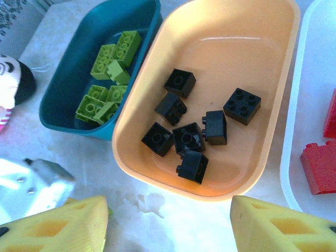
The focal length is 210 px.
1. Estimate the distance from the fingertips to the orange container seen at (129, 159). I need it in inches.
5.9 inches
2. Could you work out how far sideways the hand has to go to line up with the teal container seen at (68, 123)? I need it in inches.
left by 6.6 inches
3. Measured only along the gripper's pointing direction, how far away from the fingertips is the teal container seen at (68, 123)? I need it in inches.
9.7 inches
